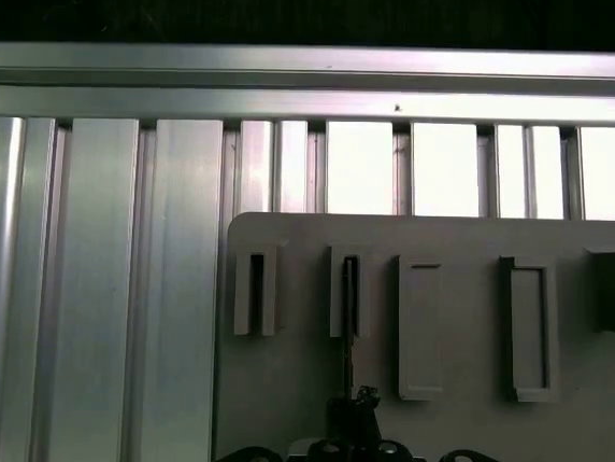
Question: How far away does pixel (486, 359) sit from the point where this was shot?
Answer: 181 mm

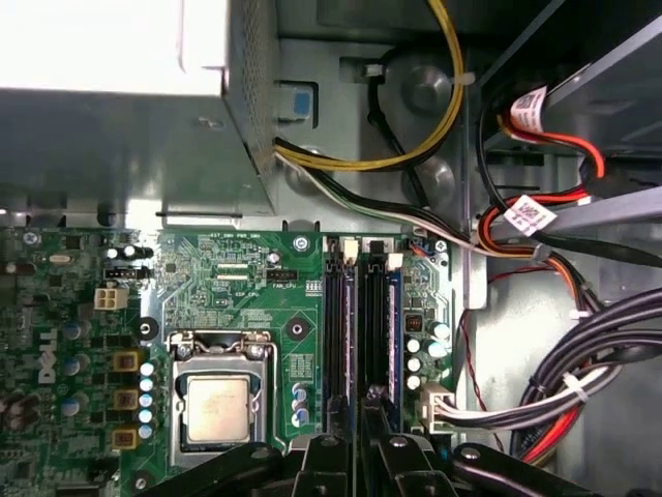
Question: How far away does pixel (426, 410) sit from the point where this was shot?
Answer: 191 mm

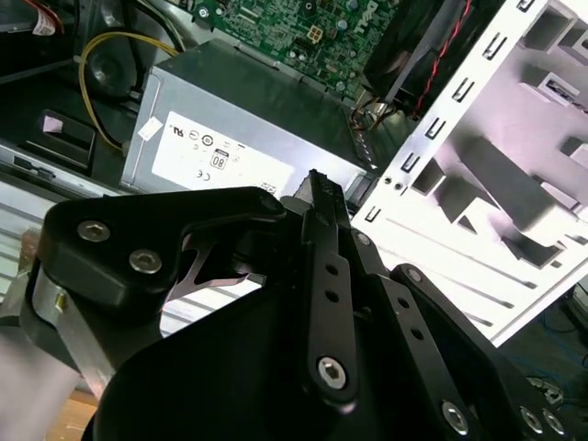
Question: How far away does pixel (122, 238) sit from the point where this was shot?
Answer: 77 mm

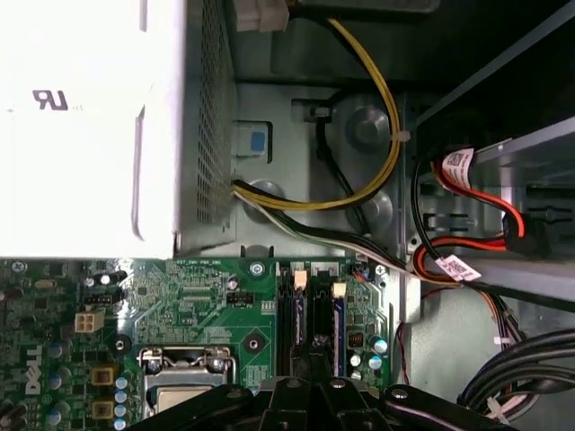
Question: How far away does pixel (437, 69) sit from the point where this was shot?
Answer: 192 mm

